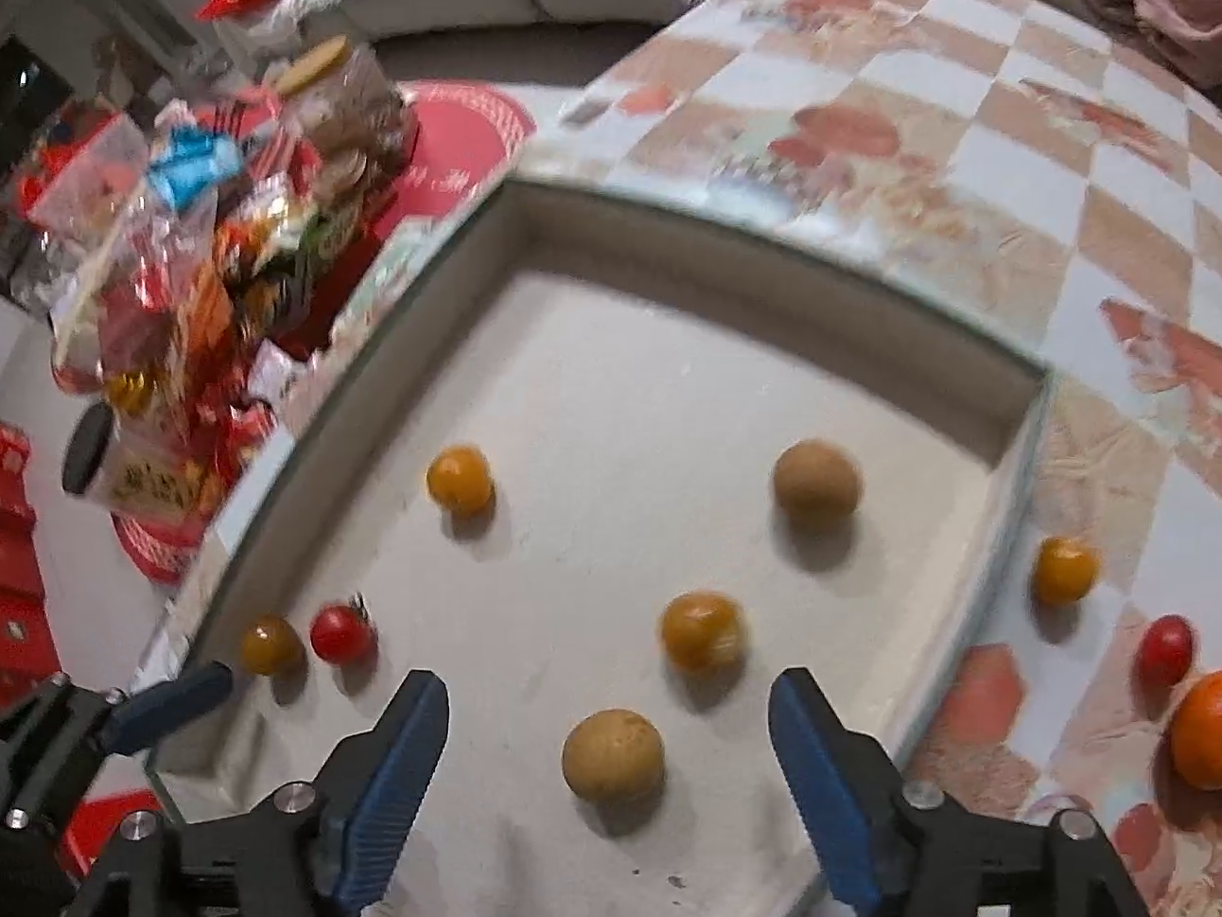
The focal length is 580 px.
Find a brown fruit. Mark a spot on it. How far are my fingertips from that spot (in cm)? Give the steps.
Where the fingertips would meet: pixel (611, 692), depth ≈ 12.9 cm
Brown fruit: pixel (614, 753), depth ≈ 13.8 cm
Ahead = object depth − fingertip depth = 13.8 − 12.9 = 0.9 cm
Right of the fingertips ≈ 0.1 cm
Down from the fingertips ≈ 1.9 cm
Distance = √(ahead² + right² + down²) = √(0.9² + 0.1² + 1.9²) = 2.1 cm
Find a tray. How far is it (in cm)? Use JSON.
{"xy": [1014, 455], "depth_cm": 13.7}
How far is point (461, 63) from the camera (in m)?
1.219
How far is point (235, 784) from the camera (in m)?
0.193
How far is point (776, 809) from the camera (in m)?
0.145
